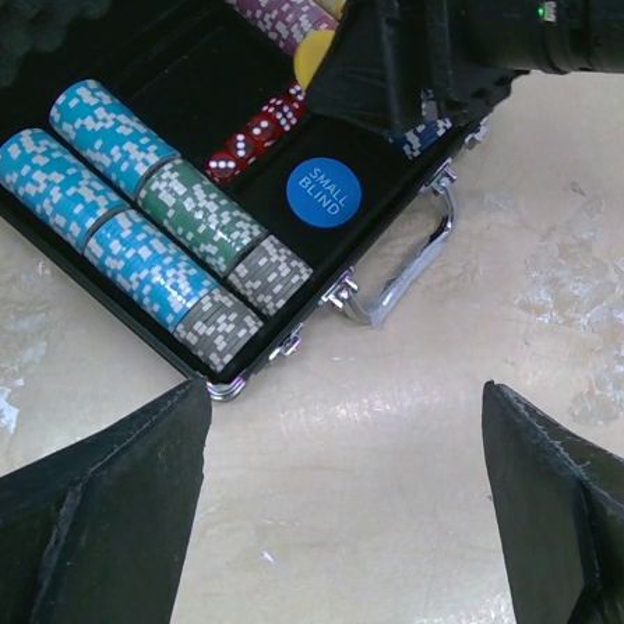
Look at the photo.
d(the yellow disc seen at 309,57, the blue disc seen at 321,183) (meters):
0.090
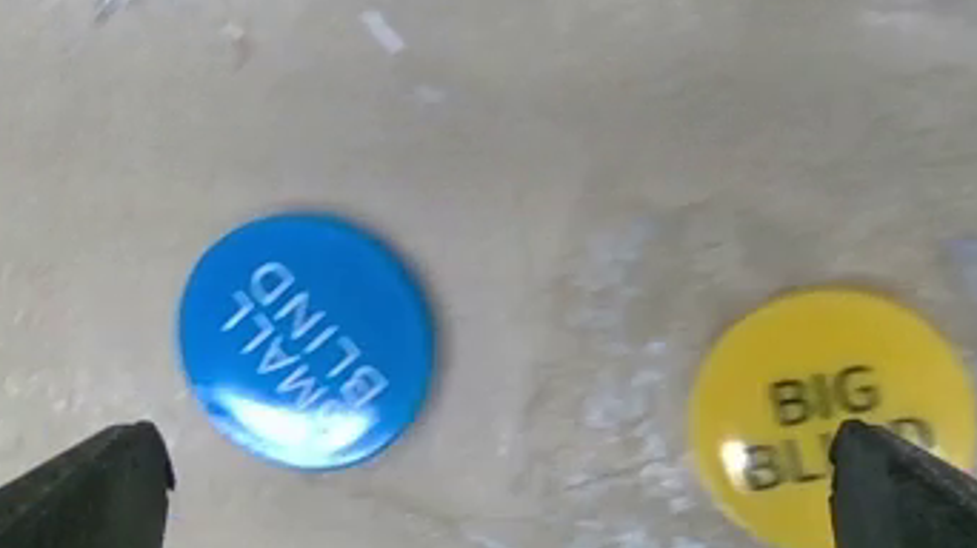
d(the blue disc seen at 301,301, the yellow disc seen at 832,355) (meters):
0.097
